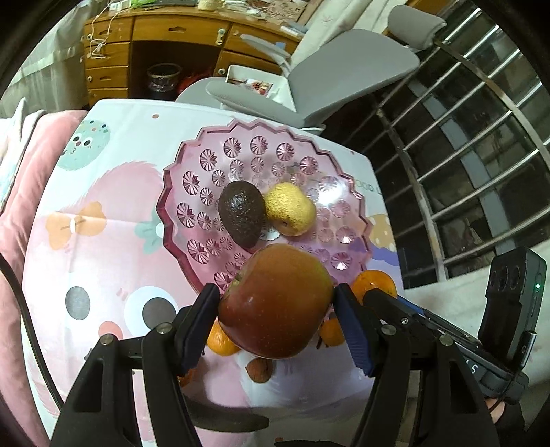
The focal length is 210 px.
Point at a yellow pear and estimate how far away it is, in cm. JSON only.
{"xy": [291, 211], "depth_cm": 24.8}
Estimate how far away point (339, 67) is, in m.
0.478
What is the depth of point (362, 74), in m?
0.392
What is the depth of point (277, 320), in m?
0.090
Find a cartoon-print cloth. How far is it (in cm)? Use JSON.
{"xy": [100, 272], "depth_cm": 18.7}
